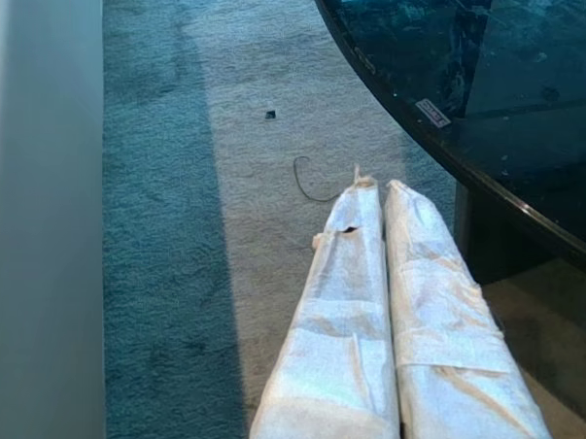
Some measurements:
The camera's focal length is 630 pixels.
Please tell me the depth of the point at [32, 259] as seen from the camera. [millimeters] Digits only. 443
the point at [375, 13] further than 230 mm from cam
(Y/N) Y
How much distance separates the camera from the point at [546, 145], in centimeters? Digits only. 37.3
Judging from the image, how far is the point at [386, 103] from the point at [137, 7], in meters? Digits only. 0.900
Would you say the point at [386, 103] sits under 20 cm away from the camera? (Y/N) N
